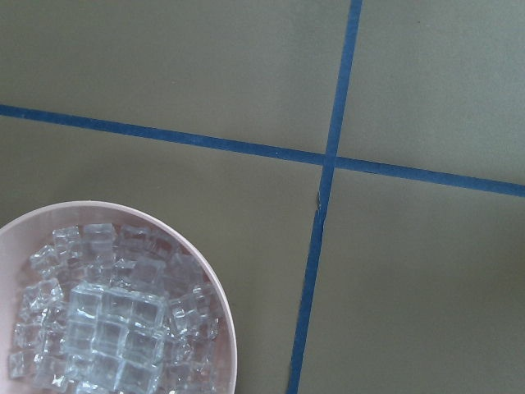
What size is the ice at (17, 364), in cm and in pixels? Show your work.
True size ≈ 2.1 cm
Edges: (8, 364), (34, 364)
Size in pixels = 34 − 8 = 26 px
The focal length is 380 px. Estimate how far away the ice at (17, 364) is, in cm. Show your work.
Distance = focal length × true size ÷ size in pixels = 380 × 2.1 ÷ 26 = 30.7 cm
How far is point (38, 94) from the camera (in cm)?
35.8
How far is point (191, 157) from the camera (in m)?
0.346
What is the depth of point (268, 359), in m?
0.334
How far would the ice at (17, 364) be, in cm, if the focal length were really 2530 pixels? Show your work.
Distance = focal length × true size ÷ size in pixels = 2530 × 2.1 ÷ 26 = 204.3 cm
